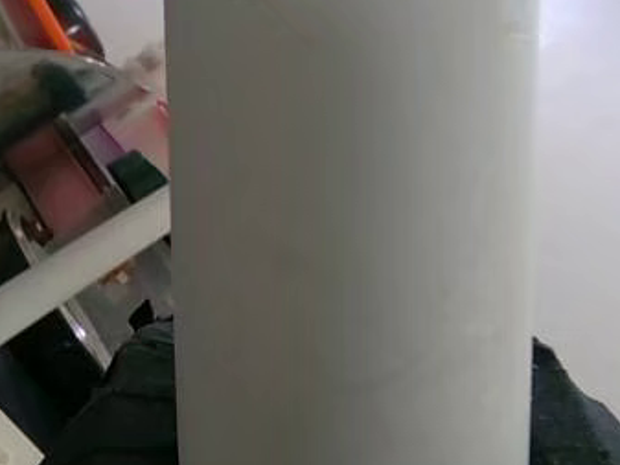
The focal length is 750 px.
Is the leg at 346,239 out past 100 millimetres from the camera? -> No
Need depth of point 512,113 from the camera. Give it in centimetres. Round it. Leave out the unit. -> 6
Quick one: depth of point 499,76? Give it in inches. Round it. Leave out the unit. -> 2
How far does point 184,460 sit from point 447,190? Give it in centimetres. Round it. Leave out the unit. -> 3
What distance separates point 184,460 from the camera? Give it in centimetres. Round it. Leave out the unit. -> 6
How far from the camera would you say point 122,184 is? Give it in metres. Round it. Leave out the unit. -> 0.97
